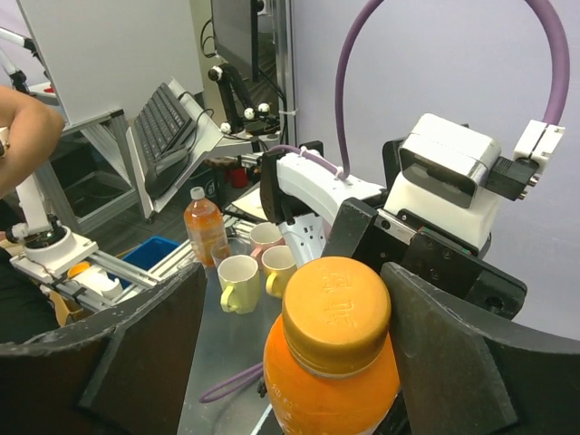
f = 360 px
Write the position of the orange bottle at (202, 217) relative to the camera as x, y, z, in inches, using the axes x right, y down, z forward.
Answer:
(-8.4, -0.4, 32.9)
